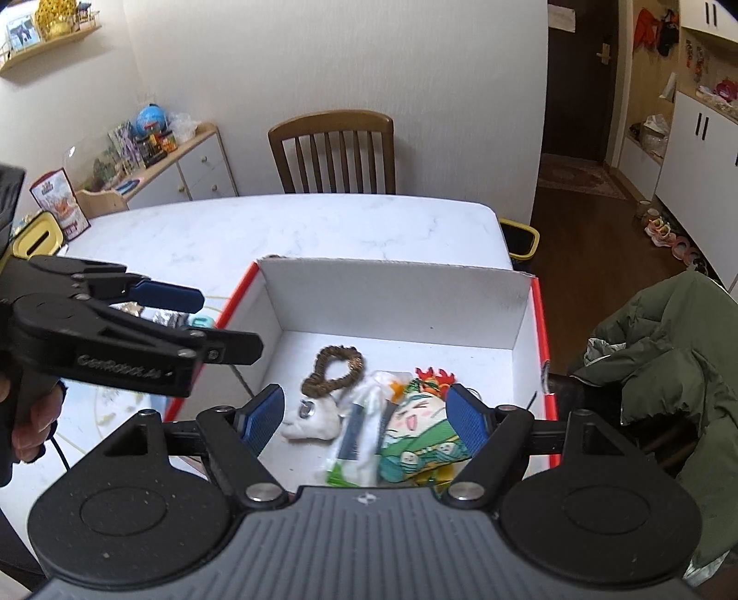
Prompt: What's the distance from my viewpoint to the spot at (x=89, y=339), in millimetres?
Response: 92 mm

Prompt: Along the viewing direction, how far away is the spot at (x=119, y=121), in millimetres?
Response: 986 mm

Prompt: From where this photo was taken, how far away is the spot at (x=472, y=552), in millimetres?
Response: 41 mm

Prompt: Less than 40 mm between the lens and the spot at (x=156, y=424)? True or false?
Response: False

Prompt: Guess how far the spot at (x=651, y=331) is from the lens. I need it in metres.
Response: 0.460 m

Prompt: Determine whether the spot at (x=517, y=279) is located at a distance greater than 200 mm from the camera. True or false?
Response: True

